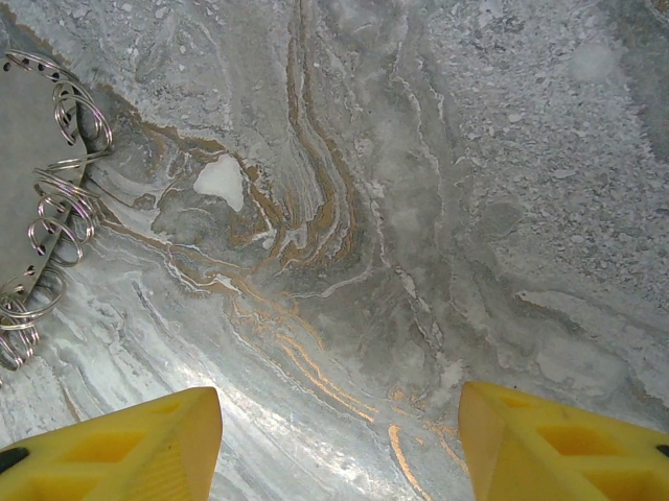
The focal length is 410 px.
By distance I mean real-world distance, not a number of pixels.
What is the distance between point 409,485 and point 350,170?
108mm

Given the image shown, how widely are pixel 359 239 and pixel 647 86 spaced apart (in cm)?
9.7

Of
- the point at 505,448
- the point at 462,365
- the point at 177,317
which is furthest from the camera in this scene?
the point at 177,317

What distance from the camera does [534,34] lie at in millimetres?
127

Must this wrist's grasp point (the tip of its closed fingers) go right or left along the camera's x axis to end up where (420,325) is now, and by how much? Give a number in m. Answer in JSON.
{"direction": "right", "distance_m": 0.027}

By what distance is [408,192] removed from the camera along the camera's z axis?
0.444 ft

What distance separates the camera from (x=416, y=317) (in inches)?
5.29

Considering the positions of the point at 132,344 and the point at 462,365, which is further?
the point at 132,344

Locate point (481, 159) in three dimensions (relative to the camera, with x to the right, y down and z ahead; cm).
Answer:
(4.6, -2.9, 13.0)

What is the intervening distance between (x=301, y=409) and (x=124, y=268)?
0.288ft

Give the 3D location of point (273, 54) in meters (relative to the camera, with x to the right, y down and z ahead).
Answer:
(-0.023, -0.071, 0.146)

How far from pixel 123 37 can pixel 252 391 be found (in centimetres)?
14.7

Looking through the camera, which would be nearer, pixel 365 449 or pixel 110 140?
pixel 365 449

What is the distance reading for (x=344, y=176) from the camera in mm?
140

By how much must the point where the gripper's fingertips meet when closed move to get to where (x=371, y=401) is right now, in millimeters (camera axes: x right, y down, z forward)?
(11, 15, 44)

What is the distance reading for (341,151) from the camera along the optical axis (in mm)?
140

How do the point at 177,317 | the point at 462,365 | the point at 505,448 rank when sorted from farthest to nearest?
1. the point at 177,317
2. the point at 462,365
3. the point at 505,448

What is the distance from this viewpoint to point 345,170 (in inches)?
5.51

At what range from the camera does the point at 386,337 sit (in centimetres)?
13.7

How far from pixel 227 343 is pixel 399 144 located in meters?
0.09

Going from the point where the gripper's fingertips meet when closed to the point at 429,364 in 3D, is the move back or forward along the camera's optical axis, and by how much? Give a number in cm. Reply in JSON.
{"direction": "forward", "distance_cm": 4.0}

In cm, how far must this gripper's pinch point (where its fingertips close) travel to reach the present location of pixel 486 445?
3.2

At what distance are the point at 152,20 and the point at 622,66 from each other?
165mm

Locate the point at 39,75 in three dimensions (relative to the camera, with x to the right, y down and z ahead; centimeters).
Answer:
(-12.5, -7.4, 17.0)

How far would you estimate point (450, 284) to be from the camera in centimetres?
13.2

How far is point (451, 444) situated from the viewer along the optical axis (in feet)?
0.43

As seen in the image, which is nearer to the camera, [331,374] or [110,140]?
[331,374]
